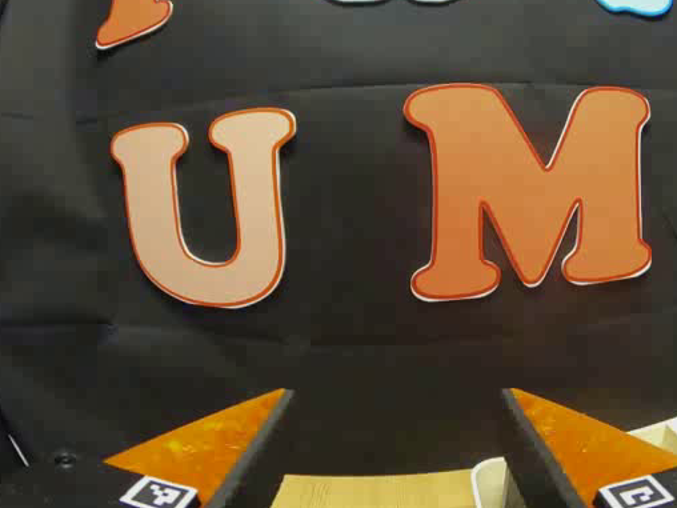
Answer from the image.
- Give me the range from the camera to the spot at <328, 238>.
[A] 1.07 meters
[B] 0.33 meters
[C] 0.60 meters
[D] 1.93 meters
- [C]
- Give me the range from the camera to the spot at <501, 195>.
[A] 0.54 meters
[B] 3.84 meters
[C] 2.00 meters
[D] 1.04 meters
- [A]
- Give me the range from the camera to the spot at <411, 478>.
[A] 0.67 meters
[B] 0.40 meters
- [A]
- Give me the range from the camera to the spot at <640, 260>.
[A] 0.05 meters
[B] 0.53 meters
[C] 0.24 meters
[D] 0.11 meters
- [B]
